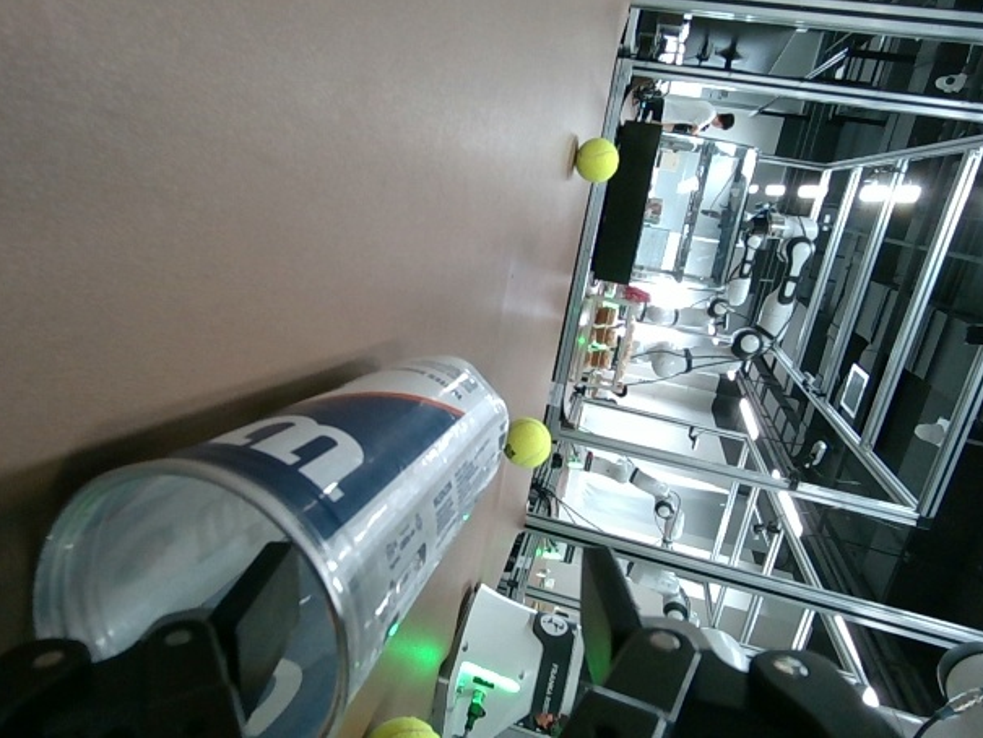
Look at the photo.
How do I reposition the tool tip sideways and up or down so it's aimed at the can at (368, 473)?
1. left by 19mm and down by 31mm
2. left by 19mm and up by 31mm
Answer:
2. left by 19mm and up by 31mm
